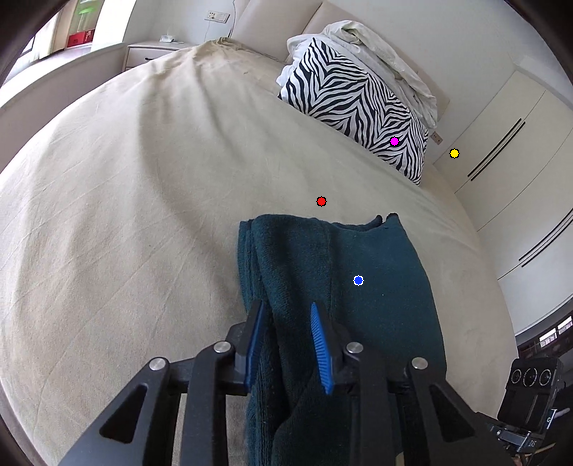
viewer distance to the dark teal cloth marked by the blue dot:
177 millimetres
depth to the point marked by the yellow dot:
1680 millimetres
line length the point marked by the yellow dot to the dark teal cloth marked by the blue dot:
2510 millimetres
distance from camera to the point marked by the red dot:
290 millimetres
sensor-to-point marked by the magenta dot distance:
606 millimetres
